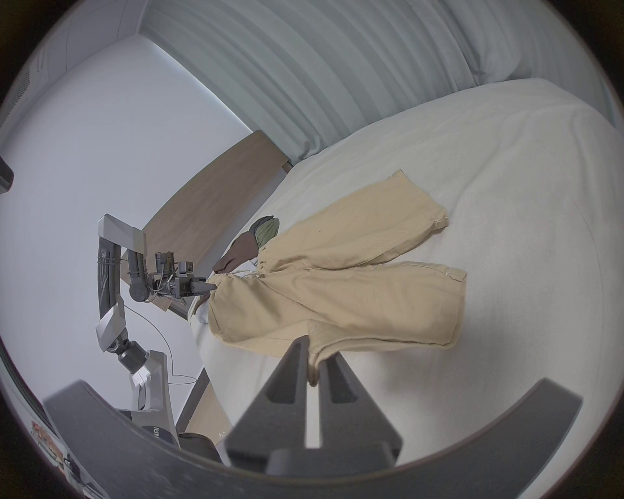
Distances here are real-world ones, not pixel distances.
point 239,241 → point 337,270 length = 55.0 cm
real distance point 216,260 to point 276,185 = 77.5 cm
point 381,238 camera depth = 23.7 cm
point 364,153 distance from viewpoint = 60.4 cm
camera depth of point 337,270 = 28.4 cm
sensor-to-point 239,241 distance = 69.9 cm
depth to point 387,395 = 12.9 cm
